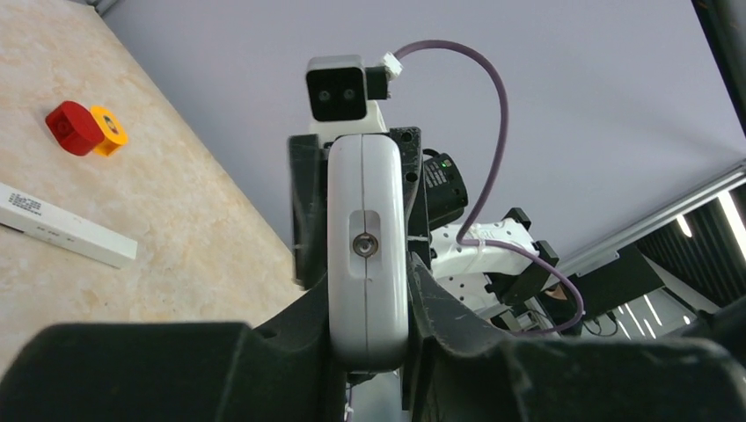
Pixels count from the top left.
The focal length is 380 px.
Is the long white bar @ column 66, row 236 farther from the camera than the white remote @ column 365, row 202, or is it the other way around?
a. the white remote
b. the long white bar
b. the long white bar
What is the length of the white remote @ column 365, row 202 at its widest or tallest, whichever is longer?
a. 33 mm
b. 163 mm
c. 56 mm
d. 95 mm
c. 56 mm
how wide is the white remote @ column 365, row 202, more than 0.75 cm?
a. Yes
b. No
a. Yes
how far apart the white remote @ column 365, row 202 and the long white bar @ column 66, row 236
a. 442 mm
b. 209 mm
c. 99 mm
a. 442 mm
